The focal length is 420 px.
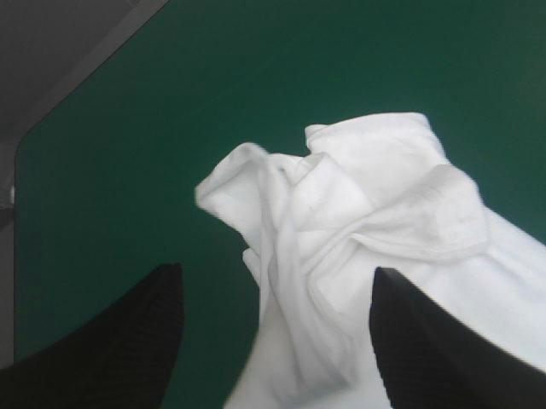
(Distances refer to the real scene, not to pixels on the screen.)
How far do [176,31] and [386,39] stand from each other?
9.33 inches

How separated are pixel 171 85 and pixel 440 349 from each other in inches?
15.08

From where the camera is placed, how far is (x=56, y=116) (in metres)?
0.514

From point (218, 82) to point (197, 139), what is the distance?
2.24 inches

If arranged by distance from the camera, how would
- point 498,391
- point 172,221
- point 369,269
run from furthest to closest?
1. point 172,221
2. point 369,269
3. point 498,391

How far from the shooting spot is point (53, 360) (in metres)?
0.072

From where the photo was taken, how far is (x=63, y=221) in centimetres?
43.1

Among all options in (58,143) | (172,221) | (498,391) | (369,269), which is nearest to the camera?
(498,391)

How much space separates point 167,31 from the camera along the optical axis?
45.3cm

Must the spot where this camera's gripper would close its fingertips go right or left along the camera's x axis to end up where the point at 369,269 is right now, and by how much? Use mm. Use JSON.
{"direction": "right", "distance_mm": 52}

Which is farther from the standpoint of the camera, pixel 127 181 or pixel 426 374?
pixel 127 181

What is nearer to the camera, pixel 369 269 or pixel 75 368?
pixel 75 368

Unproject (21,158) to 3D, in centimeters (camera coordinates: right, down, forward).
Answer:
(-30.7, -3.3, 52.2)

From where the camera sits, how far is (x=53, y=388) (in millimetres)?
63

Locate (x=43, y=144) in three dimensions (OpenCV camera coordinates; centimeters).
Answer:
(-27.4, -4.8, 50.8)

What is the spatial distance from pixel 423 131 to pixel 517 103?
0.052 meters

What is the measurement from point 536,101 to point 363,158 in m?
0.098

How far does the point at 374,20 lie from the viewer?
314 millimetres

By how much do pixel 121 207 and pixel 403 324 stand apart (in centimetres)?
34.0

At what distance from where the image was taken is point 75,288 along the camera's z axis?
1.266 feet

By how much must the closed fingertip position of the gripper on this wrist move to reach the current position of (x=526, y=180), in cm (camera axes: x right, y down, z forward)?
(13.3, -3.5, 10.3)

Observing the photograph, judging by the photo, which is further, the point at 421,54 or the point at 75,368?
the point at 421,54

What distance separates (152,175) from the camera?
384 mm

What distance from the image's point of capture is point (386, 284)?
0.349 feet

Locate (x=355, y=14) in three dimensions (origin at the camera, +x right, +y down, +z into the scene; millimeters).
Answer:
(64, -131, 326)

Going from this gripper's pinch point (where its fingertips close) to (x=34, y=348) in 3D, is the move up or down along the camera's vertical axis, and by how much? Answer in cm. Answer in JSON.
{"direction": "down", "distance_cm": 11.7}

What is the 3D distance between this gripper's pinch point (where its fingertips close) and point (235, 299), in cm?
17.9
